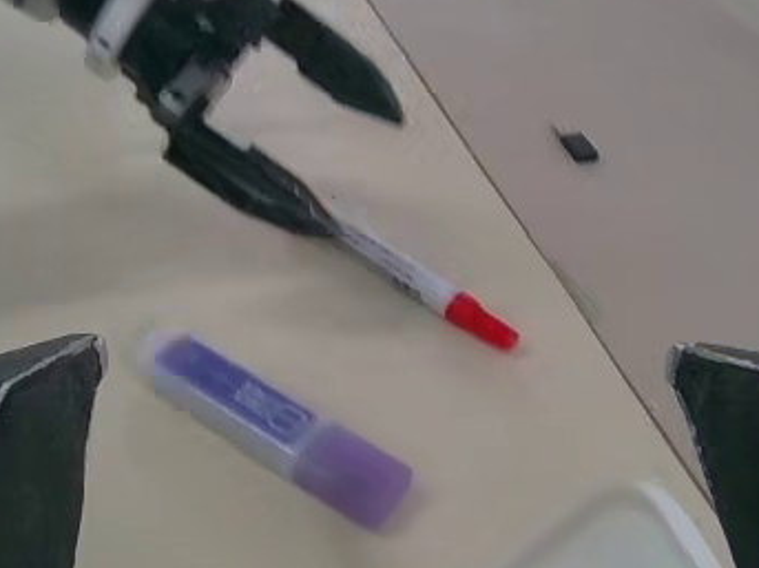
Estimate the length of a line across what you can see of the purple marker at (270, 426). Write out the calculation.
True size: about 2.5 cm
Endpoints: (252, 456), (289, 396)
Size in the image = sqrt((289 - 252)^2 + (456 - 396)^2) = 70 px
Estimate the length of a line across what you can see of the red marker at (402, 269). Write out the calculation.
True size: about 9.4 cm
Endpoints: (341, 229), (515, 344)
Size in the image = sqrt((515 - 341)^2 + (344 - 229)^2) = 209 px
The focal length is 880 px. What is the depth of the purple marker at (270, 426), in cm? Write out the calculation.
Distance from the camera = focal length * true size / size in the image = 880 * 2.5 / 70 = 31.4 cm
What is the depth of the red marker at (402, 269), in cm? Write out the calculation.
Distance from the camera = focal length * true size / size in the image = 880 * 9.4 / 209 = 39.6 cm
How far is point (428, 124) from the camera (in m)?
0.496
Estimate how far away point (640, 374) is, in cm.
36.5
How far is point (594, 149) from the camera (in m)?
0.487
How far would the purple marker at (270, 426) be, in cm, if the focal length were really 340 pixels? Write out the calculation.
Distance from the camera = focal length * true size / size in the image = 340 * 2.5 / 70 = 12.1 cm
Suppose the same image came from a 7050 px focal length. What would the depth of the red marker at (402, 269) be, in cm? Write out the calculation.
Distance from the camera = focal length * true size / size in the image = 7050 * 9.4 / 209 = 317.1 cm
